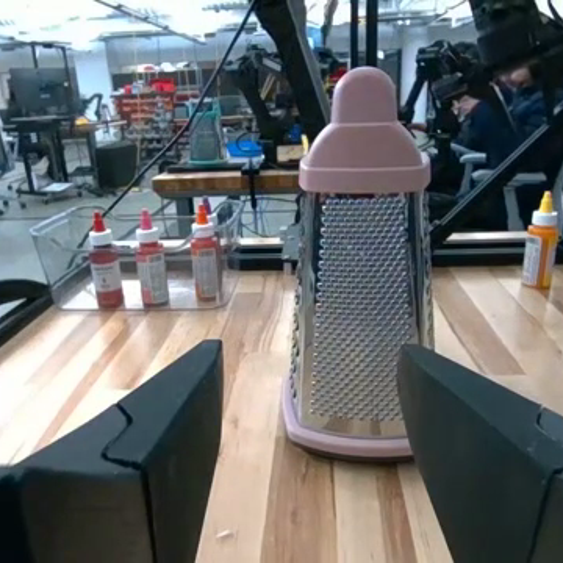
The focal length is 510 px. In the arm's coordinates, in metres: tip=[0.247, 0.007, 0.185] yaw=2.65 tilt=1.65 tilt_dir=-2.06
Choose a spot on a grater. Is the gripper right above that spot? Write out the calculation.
Grater: pixel (358, 268)
Going straight down, the gripper lands: below the picture
Offset right in the picture ~ 0.045 m
Offset up in the picture ~ 0.212 m
Picture right, in the arm's axes = (cos(yaw), sin(yaw)) = (cos(2.65), sin(2.65)) = (-0.882, 0.472)
Picture up, in the arm's axes = (-sin(yaw), cos(yaw)) = (-0.472, -0.882)
Move = offset right * picture right + offset up * picture up = 0.045 * (-0.882, 0.472) + 0.212 * (-0.472, -0.882) = (-0.140, -0.166) m
Goal = tip + move = (0.247, 0.007) + (-0.140, -0.166) = (0.107, -0.159) m
Distance to move = sqrt((-0.140)**2 + (-0.166)**2) = 0.217 m
Lined up (within 0.02 m)? 0.217 >= 0.02, so no
